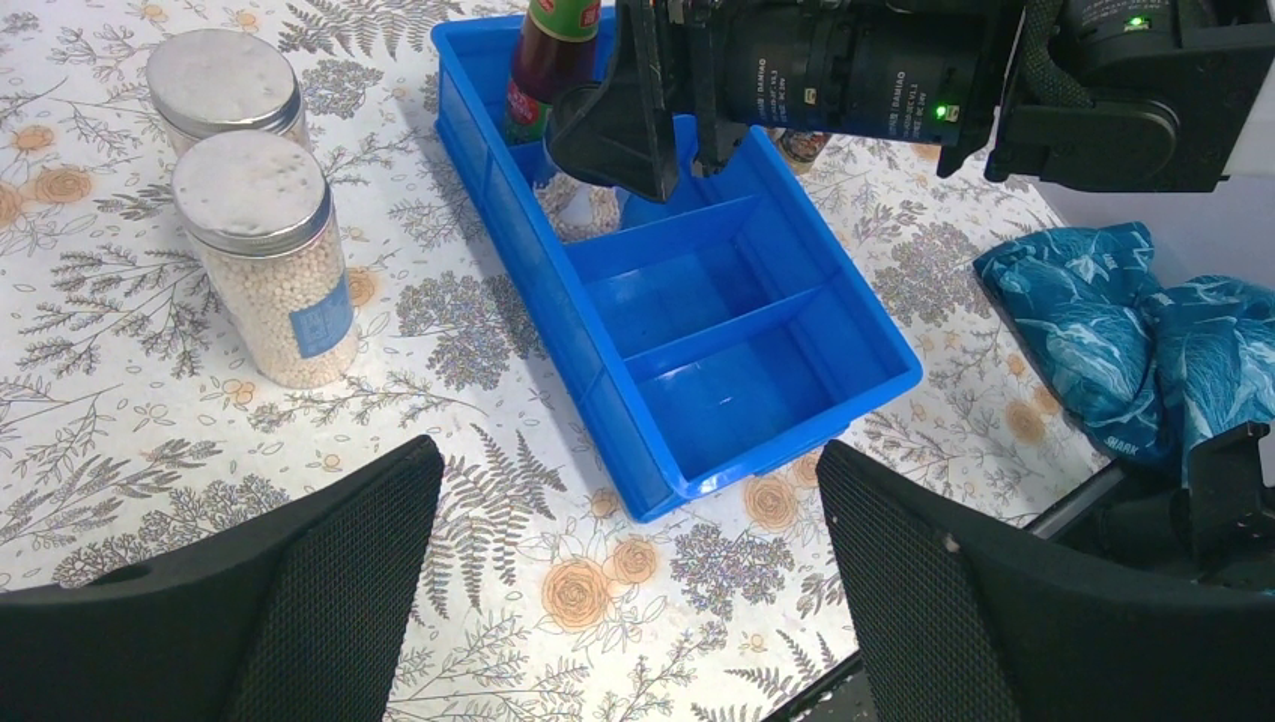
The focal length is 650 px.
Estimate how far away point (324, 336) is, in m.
0.338
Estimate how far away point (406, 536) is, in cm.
12.6
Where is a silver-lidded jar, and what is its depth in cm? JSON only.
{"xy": [223, 83], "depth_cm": 27.8}
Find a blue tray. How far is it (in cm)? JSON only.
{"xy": [723, 342], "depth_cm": 45.1}
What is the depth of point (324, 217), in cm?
27.3
